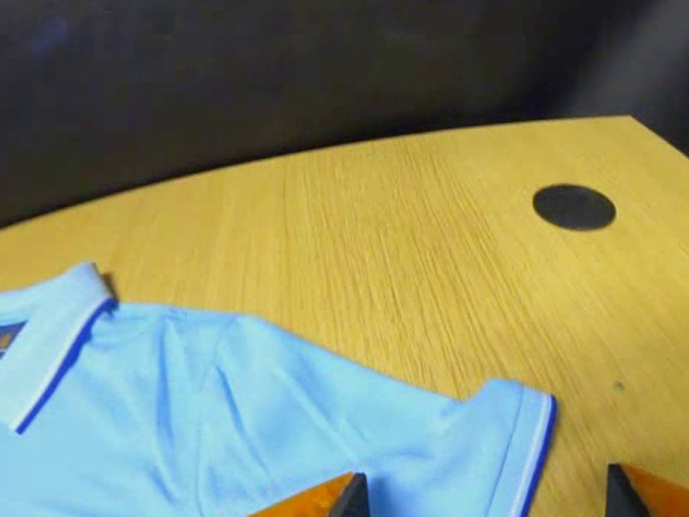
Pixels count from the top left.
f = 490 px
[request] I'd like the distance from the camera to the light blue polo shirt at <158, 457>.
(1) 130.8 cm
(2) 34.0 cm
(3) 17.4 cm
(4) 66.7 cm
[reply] 3
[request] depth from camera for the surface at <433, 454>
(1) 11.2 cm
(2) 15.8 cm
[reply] 2
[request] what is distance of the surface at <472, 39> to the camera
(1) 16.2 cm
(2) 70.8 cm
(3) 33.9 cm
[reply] 3
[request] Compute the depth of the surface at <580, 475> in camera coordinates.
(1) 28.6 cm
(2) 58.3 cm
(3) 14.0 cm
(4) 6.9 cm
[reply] 3
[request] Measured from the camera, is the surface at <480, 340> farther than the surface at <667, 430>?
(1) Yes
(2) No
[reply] 1
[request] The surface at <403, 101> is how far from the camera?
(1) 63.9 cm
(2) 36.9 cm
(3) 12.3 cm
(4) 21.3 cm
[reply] 2
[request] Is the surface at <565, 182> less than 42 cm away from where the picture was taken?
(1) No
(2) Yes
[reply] 2
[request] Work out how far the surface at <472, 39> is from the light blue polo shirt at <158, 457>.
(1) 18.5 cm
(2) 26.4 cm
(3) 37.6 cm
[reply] 3
